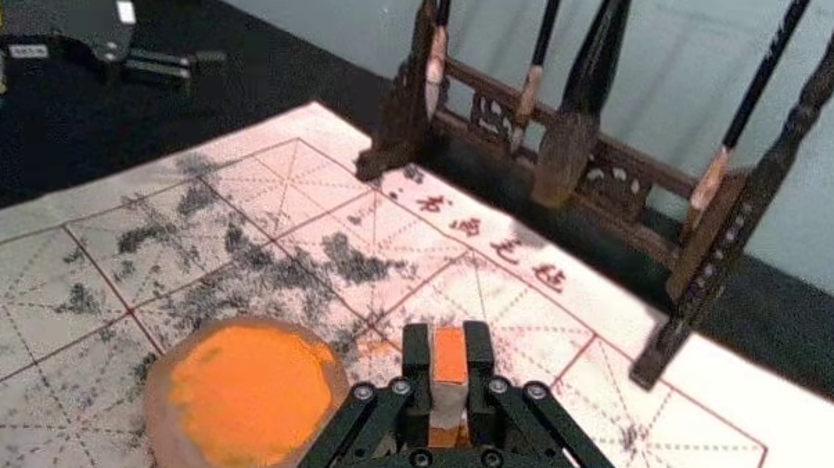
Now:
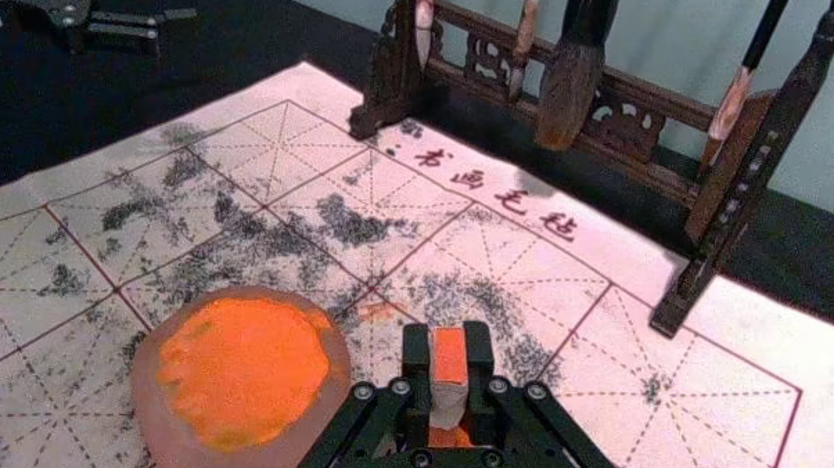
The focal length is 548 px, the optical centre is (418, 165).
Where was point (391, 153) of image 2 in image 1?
[394, 196]
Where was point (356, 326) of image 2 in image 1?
[356, 360]
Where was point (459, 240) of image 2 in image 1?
[455, 284]
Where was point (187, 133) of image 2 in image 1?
[201, 164]
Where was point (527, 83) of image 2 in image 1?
[527, 142]
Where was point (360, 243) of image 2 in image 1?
[362, 281]
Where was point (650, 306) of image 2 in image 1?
[631, 359]
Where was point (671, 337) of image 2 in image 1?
[649, 389]
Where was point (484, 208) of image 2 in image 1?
[479, 255]
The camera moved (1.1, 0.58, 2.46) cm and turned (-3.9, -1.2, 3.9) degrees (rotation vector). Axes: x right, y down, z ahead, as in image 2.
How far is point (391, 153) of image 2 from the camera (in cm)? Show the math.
In image 1: (394, 196)
Lens distortion: small
With the camera's turn undone = (394, 196) rotated by (3.9, 1.2, -3.9) degrees = (406, 160)
Disparity in x = 406 - 391 = 15 px
Pixels from centre = 406 - 418 = -12 px
Depth = (focal length * move right - pixels from centre * move ahead) / disparity = (548 * 1.1 - (-12) * 2.46) / 15 = (602.8 - (-29.52)) / 15 = 632.32 / 15 = 42.2 cm
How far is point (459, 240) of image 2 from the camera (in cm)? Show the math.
In image 1: (455, 284)
Lens distortion: small
With the camera's turn undone = (455, 284) rotated by (3.9, 1.2, -3.9) degrees = (473, 243)
Disparity in x = 473 - 459 = 14 px
Pixels from centre = 473 - 418 = 55 px
Depth = (focal length * move right - pixels from centre * move ahead) / disparity = (548 * 1.1 - 55 * 2.46) / 14 = (602.8 - 135.3) / 14 = 467.5 / 14 = 33.4 cm
